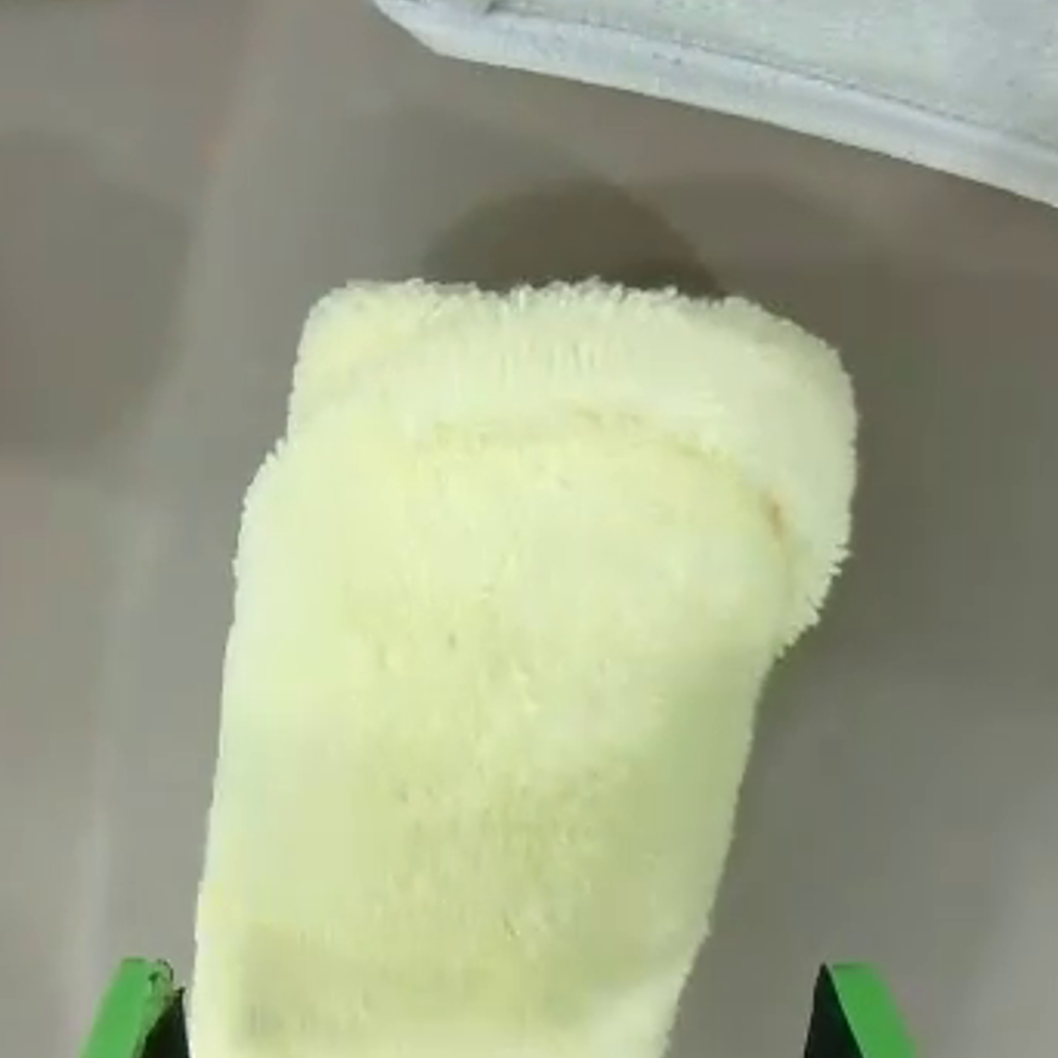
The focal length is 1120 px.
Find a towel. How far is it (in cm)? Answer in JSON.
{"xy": [549, 511], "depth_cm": 11.8}
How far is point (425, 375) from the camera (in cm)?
11.9
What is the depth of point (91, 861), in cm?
21.8
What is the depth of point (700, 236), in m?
0.168
